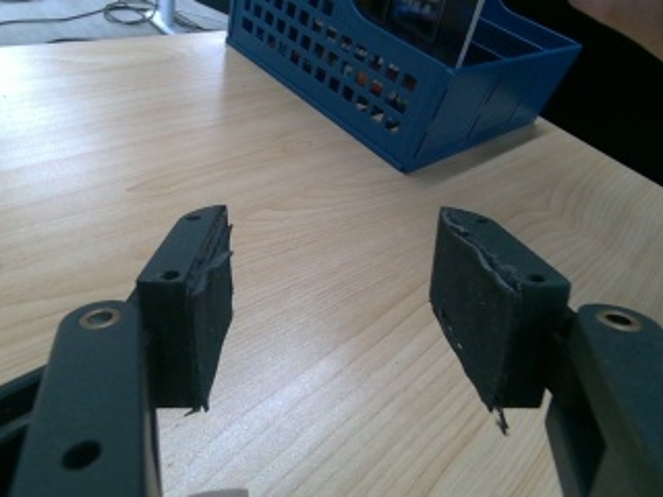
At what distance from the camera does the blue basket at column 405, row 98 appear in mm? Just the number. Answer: 351
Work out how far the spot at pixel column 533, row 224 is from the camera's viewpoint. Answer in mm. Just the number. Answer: 370
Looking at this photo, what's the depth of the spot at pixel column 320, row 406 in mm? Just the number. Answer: 208
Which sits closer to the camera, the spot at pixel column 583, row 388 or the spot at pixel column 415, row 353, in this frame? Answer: spot at pixel column 583, row 388
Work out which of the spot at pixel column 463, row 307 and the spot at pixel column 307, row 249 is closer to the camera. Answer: spot at pixel column 463, row 307
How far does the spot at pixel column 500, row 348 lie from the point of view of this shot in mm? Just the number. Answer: 83
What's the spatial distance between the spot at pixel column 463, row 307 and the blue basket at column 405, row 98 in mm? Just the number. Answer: 286
